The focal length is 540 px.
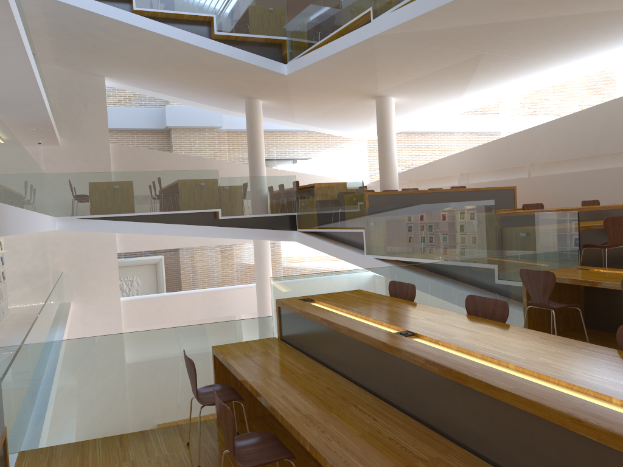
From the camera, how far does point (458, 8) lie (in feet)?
22.7

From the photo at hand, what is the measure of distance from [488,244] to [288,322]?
3332 millimetres

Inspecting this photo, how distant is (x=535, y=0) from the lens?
6666 mm

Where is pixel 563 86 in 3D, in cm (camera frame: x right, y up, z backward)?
(467, 272, -998)

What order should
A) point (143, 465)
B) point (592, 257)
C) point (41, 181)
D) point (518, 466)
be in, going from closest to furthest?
point (518, 466), point (143, 465), point (592, 257), point (41, 181)

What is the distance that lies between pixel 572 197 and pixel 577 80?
2.11 meters

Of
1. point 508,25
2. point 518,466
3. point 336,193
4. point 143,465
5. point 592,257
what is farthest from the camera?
point 336,193

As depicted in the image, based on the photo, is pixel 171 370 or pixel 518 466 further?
pixel 171 370

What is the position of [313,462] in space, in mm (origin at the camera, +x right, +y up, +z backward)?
(10, -1462, -3443)

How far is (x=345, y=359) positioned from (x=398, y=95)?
32.1 ft

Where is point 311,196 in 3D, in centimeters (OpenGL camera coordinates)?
(1, 71, -1048)

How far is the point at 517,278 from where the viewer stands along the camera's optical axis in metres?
5.14

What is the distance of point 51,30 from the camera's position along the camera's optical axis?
1094 cm

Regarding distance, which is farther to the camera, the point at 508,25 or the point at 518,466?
the point at 508,25

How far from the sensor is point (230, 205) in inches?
417

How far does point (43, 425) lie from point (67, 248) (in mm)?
10471

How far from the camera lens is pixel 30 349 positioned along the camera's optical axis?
3862mm

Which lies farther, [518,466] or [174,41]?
[174,41]

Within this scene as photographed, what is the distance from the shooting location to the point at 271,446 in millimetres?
2848

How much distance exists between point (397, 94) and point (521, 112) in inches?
104

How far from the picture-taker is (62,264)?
1342 cm

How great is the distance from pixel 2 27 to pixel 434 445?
559 cm

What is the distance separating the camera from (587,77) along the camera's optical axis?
950 centimetres
